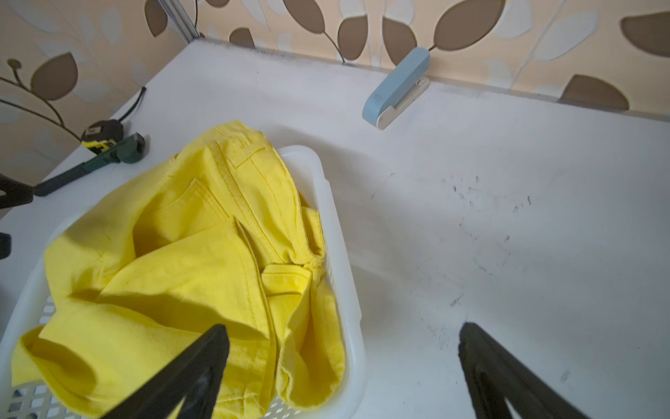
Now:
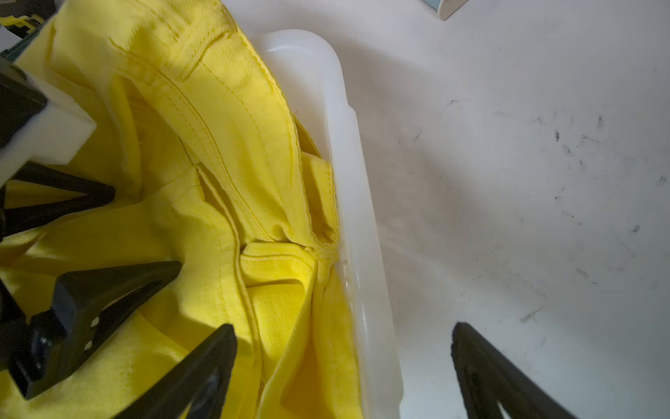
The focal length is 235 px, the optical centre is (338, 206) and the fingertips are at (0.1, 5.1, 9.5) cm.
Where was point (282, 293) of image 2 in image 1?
[289, 298]
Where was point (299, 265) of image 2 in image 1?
[299, 279]
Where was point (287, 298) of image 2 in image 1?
[292, 301]
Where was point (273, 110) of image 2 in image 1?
[285, 184]
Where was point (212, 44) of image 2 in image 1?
[257, 152]
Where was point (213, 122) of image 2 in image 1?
[247, 192]
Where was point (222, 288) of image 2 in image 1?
[250, 294]
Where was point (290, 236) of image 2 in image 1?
[294, 259]
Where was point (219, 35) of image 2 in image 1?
[262, 147]
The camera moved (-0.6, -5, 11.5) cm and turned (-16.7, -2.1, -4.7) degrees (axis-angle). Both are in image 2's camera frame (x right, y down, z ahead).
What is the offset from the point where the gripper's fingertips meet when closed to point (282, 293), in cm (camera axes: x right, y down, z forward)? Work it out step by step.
Same point in image 1: (289, 298)
Lens distortion: small
Without the rotation = (289, 298) rotated by (16.7, 2.1, 4.7) degrees = (297, 221)
Parallax in y = 221 - 293 = -72 px
Pixels from centre = 221 - 206 = 15 px
Depth = (focal length × move down - pixels from centre × move ahead) / parallax = (235 × (-5) - 15 × 11.5) / (-72) = (-1175 - 172.5) / (-72) = -1347.5 / (-72) = 18.7 cm
Right of the camera ≈ -4.5 cm
Down from the camera ≈ 6.5 cm
Offset = (right, down, depth) - fingertips = (-4.5, 6.5, 18.7) - (0.1, 5.1, 9.5) = (-4.6, 1.4, 9.2) cm
Between the fingers? no
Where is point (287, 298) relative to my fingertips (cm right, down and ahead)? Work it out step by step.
Same point in image 1: (292, 301)
Lens distortion: small
Without the rotation = (292, 301) rotated by (16.7, 2.1, 4.7) degrees = (299, 224)
Parallax in y = 224 - 298 = -74 px
Pixels from centre = 224 - 206 = 18 px
Depth = (focal length × move down - pixels from centre × move ahead) / parallax = (235 × (-5) - 18 × 11.5) / (-74) = (-1175 - 207) / (-74) = -1382 / (-74) = 18.7 cm
Right of the camera ≈ -4.1 cm
Down from the camera ≈ 6.9 cm
Offset = (right, down, depth) - fingertips = (-4.1, 6.9, 18.7) - (0.1, 5.1, 9.5) = (-4.2, 1.8, 9.2) cm
Between the fingers? no
